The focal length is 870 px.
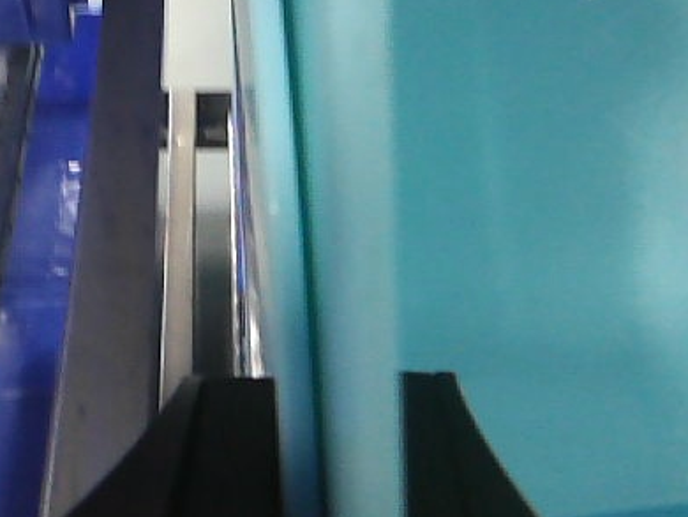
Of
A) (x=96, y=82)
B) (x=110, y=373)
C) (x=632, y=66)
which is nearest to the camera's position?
(x=632, y=66)

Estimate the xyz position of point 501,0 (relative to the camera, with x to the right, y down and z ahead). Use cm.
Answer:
(4.3, -7.0, 23.3)

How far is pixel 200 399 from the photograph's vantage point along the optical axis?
0.105 meters

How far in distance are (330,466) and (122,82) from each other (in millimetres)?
390

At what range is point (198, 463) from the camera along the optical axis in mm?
95

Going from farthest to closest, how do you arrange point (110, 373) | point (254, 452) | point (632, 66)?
1. point (110, 373)
2. point (632, 66)
3. point (254, 452)

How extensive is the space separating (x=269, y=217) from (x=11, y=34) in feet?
1.474

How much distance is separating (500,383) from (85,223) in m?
0.227

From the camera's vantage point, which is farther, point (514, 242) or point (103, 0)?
point (103, 0)

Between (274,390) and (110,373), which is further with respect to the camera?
(110,373)

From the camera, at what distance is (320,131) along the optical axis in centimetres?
10.2

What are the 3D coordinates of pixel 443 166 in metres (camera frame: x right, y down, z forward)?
(0.027, -0.025, 0.240)

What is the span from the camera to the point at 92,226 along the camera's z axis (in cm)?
39.2

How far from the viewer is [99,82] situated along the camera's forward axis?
44.3 cm

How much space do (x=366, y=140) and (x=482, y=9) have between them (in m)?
0.155

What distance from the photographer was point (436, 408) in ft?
0.341

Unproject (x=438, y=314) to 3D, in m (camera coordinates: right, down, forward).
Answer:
(0.026, 0.015, 0.242)

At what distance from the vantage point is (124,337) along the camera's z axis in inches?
14.73

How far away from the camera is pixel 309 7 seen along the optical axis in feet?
0.339

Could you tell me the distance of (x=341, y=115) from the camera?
99 millimetres

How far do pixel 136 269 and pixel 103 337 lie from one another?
37 millimetres

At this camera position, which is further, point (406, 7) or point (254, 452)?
point (406, 7)
